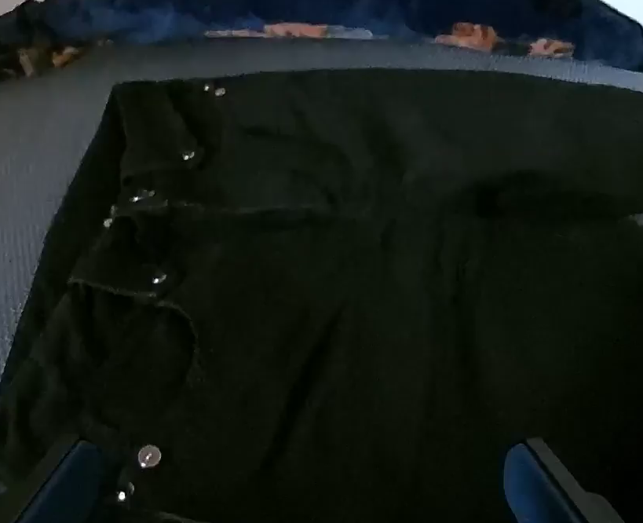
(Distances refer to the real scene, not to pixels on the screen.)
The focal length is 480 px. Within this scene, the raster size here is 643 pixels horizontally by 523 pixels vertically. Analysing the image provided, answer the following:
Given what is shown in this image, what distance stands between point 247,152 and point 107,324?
14.8cm

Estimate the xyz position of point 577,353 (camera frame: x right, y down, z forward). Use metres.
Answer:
(0.126, 0.043, 0.212)

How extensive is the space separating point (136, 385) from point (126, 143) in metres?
0.190

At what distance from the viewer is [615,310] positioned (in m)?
0.231

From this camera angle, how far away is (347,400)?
190mm

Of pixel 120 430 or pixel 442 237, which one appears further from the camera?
pixel 442 237

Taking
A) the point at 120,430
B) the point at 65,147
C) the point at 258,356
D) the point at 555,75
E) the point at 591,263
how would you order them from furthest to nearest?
the point at 555,75 → the point at 65,147 → the point at 591,263 → the point at 258,356 → the point at 120,430

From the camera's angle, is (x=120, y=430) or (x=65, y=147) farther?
(x=65, y=147)

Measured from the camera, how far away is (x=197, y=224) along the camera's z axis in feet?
0.838

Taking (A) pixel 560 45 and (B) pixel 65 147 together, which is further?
(A) pixel 560 45

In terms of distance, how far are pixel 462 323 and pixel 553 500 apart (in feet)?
0.470

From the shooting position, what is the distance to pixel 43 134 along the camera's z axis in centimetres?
36.6

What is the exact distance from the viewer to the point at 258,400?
0.614ft

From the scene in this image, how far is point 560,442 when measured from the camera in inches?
7.16

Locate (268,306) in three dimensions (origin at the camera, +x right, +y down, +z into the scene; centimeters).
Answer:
(-2.4, 2.0, 21.9)

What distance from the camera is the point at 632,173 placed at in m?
0.324

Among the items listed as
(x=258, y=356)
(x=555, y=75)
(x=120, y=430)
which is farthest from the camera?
(x=555, y=75)

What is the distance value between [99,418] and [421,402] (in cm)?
13.3

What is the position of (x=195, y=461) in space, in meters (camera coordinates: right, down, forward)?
(-0.047, 0.075, 0.168)

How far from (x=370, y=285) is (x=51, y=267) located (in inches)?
6.63

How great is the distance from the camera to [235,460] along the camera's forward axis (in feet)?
0.557

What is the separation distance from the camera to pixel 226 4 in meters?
0.433

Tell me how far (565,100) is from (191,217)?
35.6 cm
